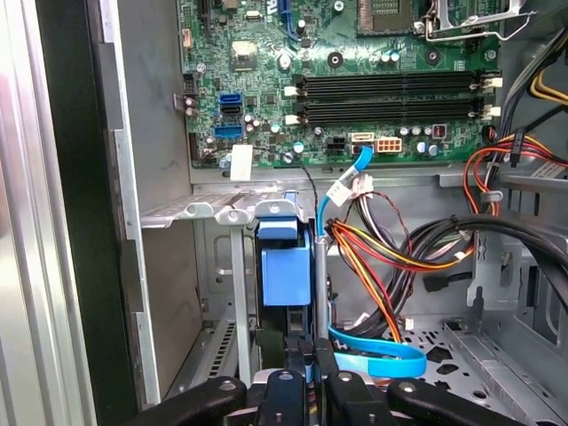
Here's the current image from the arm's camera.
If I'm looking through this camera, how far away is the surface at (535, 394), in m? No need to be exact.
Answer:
It's 0.23m away.
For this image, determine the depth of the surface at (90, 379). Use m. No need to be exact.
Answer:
That's 0.15m.
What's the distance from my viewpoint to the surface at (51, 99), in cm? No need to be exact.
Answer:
About 13cm.
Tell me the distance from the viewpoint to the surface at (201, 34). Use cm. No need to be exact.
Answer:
The surface at (201, 34) sits about 27cm away.
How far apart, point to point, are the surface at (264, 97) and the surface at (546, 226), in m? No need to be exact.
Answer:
Roughly 0.22m.
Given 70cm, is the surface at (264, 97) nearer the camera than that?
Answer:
Yes
